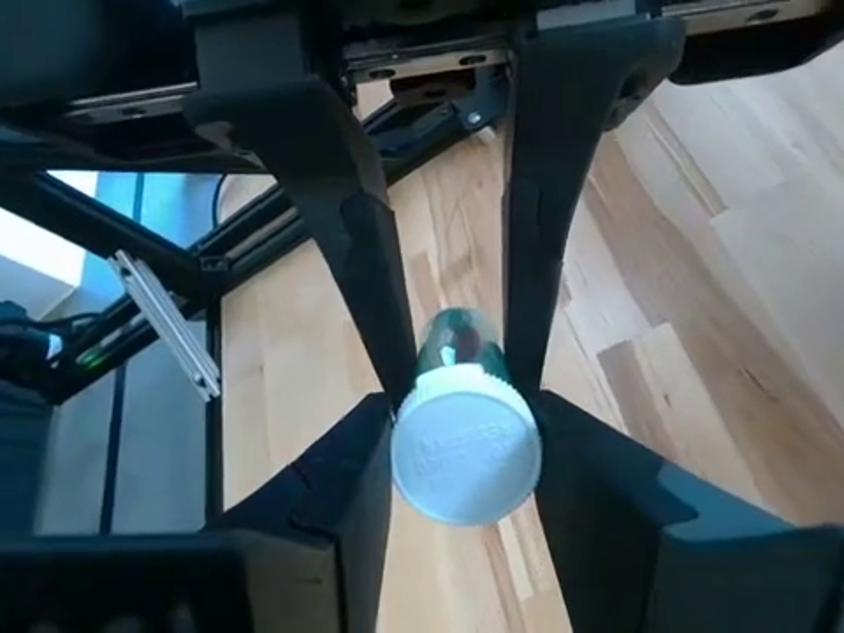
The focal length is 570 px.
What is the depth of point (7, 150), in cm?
39.3
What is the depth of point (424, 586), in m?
0.34
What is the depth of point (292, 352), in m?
0.48
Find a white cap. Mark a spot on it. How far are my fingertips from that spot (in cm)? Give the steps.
Where the fingertips would meet: at (467, 413), depth ≈ 10.9 cm
White cap: at (466, 454), depth ≈ 9.4 cm
Ahead = object depth - fingertip depth = 9.4 - 10.9 = -1.5 cm
Right of the fingertips ≈ -0.2 cm
Down from the fingertips ≈ 0.4 cm
Distance = √(ahead² + right² + down²) = √((-1.5)² + (-0.2)² + 0.4²) = 1.6 cm
